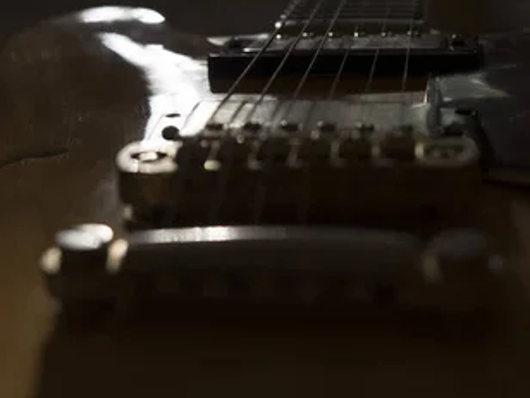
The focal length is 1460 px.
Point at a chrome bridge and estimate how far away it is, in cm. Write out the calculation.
Position in the image: (276, 266)
Endpoints: (42, 262), (499, 269)
Size in the image = √((499 − 42)² + (269 − 262)²) = 457 px
Actual size ≈ 10.0 cm
Distance = focal length × actual size ÷ size in the image = 1460 × 10.0 ÷ 457 = 31.9 cm
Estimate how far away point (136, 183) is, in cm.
35.4
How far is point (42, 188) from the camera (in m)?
0.382
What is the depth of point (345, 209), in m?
0.351
